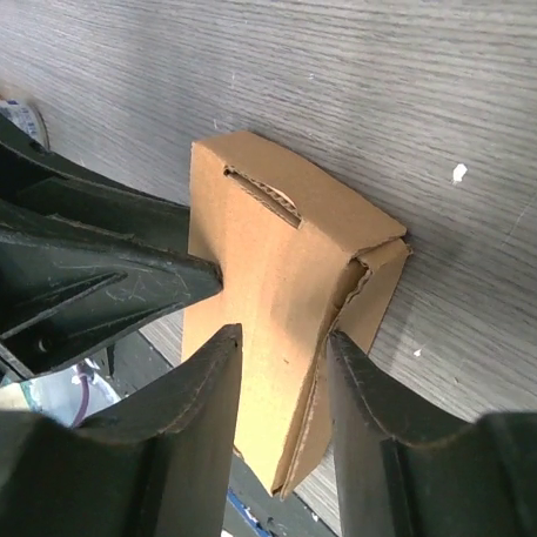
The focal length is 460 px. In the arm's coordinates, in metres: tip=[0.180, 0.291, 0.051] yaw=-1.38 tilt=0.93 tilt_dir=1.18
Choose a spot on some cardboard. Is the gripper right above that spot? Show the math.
Cardboard: pixel (310, 257)
Going straight down, the gripper lands at: (294, 331)
Gap right in the picture ~ 0.006 m
Gap up in the picture ~ 0.028 m
Picture right, in the arm's axes = (cos(yaw), sin(yaw)) = (cos(-1.38), sin(-1.38)) = (0.190, -0.982)
Picture up, in the arm's axes = (-sin(yaw), cos(yaw)) = (0.982, 0.190)
Move = gap right * picture right + gap up * picture up = 0.006 * (0.190, -0.982) + 0.028 * (0.982, 0.190) = (0.029, -0.001) m
Target = tip + move = (0.180, 0.291) + (0.029, -0.001) = (0.209, 0.290) m
Length of the move = sqrt(0.029**2 + (-0.001)**2) = 0.029 m
Lined up (within 0.02 m)? 0.029 >= 0.02, so no
